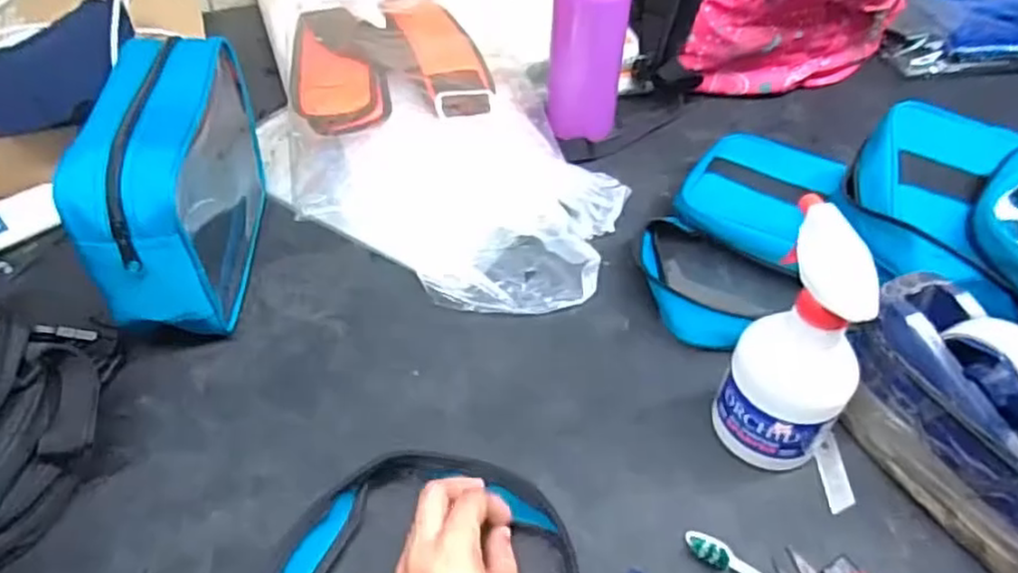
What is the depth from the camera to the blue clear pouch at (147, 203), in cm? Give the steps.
Edge pixels: (173, 36), (175, 327)
True span across the view: about 25.4 cm
Span in the image = sqrt((175 - 173)^2 + (327 - 36)^2) = 291 px
Focal length: about 690 px
Depth = focal length * true span / span in the image = 690 * 25.4 / 291 = 60.2 cm
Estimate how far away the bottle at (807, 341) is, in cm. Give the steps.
Edge pixels: (854, 228), (748, 464)
True span across the view: about 17.3 cm
Span in the image = sqrt((854 - 748)^2 + (464 - 228)^2) = 259 px
Depth = focal length * true span / span in the image = 690 * 17.3 / 259 = 46.1 cm
